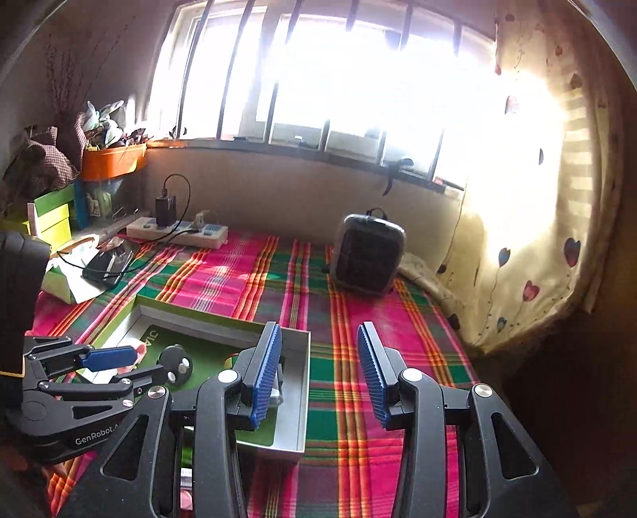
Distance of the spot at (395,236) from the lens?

about 38.8 cm

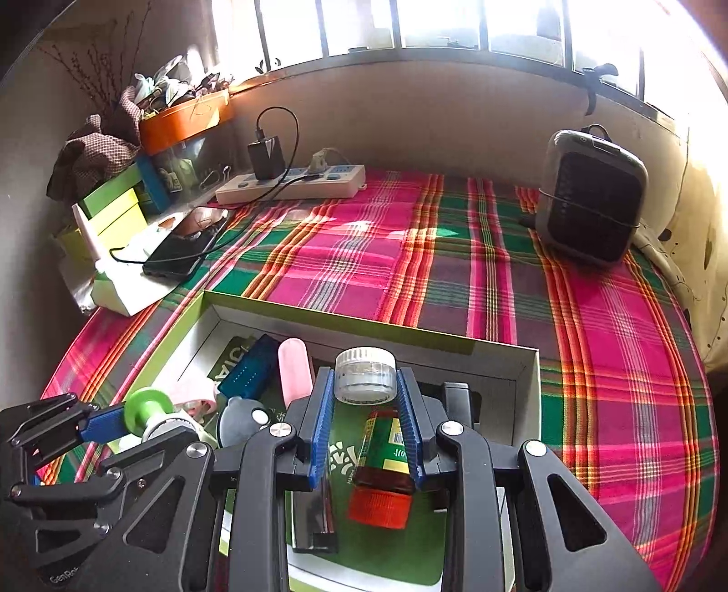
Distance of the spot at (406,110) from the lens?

about 37.6 cm

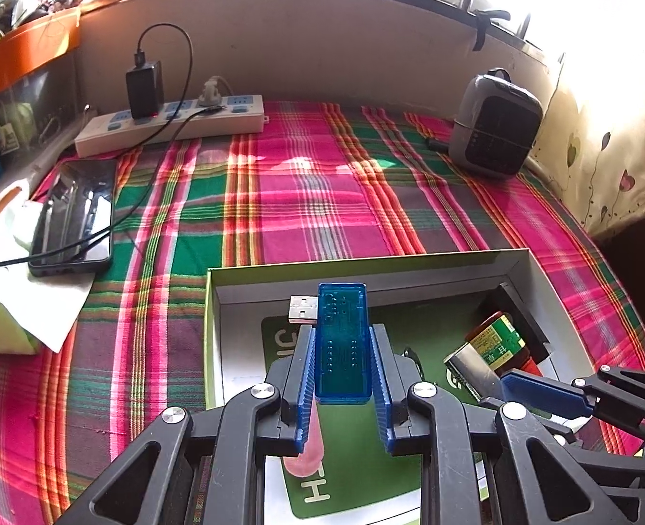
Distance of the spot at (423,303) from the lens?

about 19.8 cm

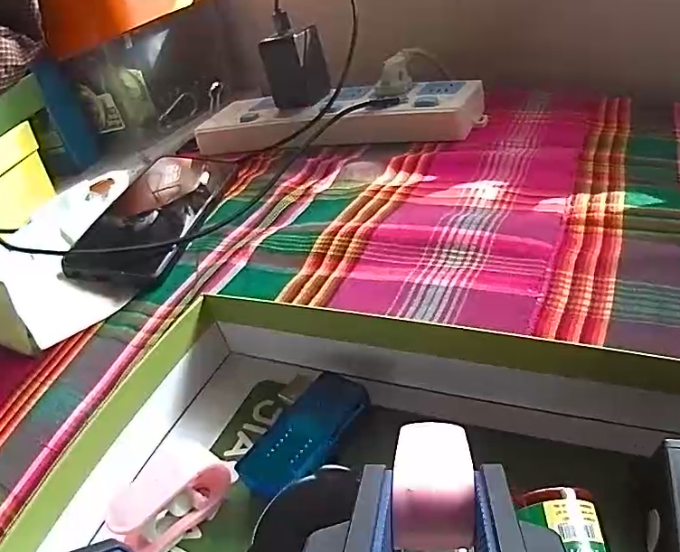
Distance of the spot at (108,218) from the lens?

about 37.0 cm

